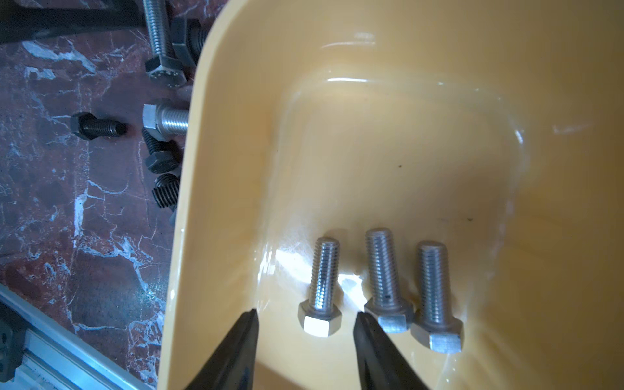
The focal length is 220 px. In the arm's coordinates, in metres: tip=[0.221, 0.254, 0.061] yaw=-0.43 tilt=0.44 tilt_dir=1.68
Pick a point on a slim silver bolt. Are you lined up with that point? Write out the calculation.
Slim silver bolt: at (319, 314)
Going straight down, the gripper lands at: (319, 282)
Offset right in the picture ≈ 0.001 m
Offset up in the picture ≈ -0.017 m
Picture right, in the arm's axes = (cos(yaw), sin(yaw)) = (cos(-0.43), sin(-0.43)) = (0.909, -0.417)
Picture up, in the arm's axes = (-sin(yaw), cos(yaw)) = (0.417, 0.909)
Move = offset right * picture right + offset up * picture up = 0.001 * (0.909, -0.417) + (-0.017) * (0.417, 0.909) = (-0.006, -0.016) m
New position = tip + move = (0.221, 0.254) + (-0.006, -0.016) = (0.215, 0.238) m
Distance to move = sqrt((-0.006)^2 + (-0.016)^2) = 0.017 m
Lined up (within 0.02 m)? 0.017 < 0.02, so yes
